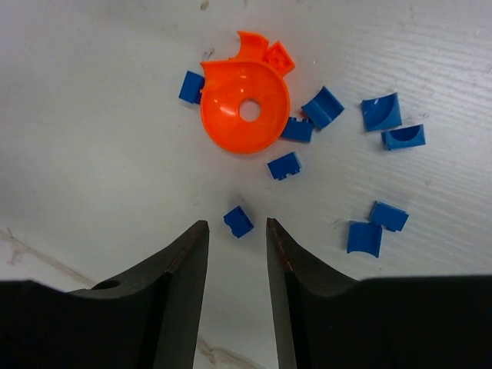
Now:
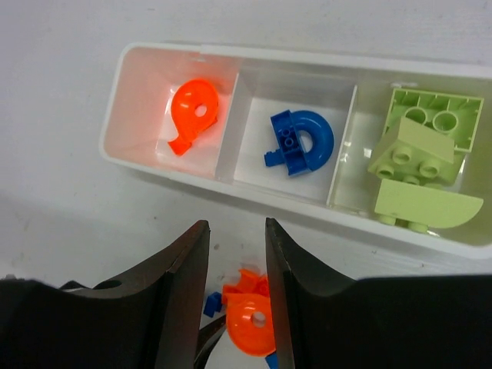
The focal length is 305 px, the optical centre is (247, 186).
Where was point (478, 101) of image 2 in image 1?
out of view
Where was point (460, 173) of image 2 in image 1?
out of view
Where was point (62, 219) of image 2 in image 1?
out of view
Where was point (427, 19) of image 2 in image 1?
out of view
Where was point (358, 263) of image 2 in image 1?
[434, 13]
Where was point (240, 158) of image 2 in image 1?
out of view
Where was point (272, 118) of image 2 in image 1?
out of view
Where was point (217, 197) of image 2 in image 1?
out of view
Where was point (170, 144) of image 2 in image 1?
out of view
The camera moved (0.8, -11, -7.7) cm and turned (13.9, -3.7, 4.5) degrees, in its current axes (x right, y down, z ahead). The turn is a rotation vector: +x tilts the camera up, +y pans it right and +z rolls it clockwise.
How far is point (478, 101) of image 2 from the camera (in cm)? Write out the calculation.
Match in image 1: out of view, so can't triangulate
Depth by eye ≈ 16.7 cm
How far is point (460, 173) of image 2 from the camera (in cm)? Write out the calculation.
Match in image 1: out of view, so can't triangulate
Depth by eye ≈ 20.4 cm
